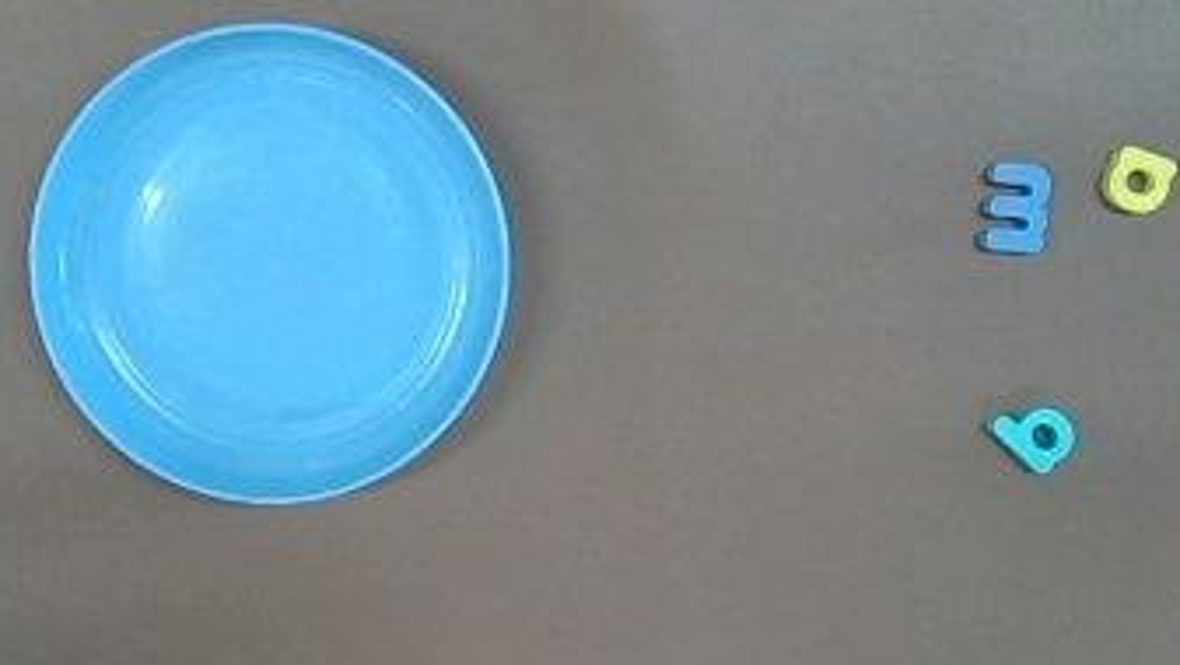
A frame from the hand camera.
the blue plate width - 0.20 m
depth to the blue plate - 0.57 m
